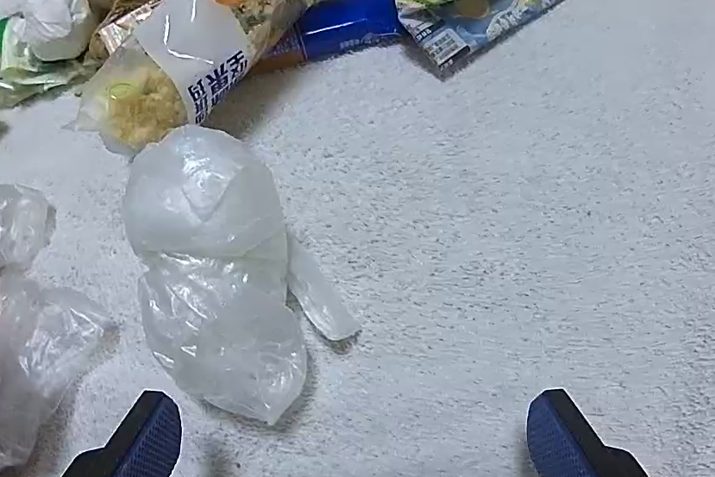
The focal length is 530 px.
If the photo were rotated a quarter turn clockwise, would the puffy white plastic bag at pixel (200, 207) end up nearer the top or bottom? Top.
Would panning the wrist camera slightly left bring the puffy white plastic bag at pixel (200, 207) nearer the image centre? Yes.
